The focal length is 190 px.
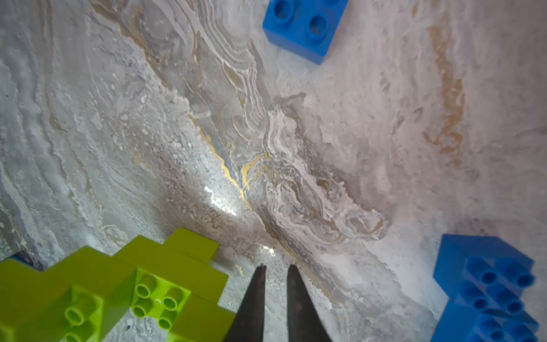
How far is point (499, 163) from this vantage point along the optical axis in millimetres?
107

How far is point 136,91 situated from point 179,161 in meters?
0.047

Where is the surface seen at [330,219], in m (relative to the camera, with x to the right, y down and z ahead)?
(0.038, 0.032, 0.128)

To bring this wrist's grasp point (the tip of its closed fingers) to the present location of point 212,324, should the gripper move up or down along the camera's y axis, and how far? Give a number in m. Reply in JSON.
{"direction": "down", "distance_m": 0.023}

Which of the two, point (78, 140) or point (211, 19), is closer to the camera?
point (211, 19)

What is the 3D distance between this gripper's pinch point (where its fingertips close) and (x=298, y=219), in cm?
4.3

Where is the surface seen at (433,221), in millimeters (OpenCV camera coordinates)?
(100, 32, 120)

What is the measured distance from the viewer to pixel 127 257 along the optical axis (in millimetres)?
110

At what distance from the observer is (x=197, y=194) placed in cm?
13.5

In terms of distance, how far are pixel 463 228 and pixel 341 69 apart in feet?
0.388

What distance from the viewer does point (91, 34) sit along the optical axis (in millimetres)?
116

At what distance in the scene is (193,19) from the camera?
0.351ft

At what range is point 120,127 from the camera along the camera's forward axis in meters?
0.129

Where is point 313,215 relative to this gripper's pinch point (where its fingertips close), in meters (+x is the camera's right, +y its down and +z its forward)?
(0.026, -0.021, 0.033)

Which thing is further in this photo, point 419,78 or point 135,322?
point 135,322

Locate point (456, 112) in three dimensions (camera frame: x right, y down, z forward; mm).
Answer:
(99, -27, 103)

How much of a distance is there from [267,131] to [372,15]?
0.252 ft

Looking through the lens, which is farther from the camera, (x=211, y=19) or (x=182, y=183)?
(x=182, y=183)

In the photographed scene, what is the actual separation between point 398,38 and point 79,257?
0.196m

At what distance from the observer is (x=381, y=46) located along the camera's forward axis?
10.0 centimetres

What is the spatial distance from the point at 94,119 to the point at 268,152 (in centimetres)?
12.1

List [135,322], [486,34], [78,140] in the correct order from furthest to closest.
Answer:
[135,322], [78,140], [486,34]

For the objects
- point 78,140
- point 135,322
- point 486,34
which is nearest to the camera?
point 486,34

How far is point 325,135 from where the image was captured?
0.375 ft

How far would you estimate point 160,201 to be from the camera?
140 mm

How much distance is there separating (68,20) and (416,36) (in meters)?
0.198

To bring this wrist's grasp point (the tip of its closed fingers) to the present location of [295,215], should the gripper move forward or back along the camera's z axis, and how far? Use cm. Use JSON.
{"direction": "forward", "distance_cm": 3.5}
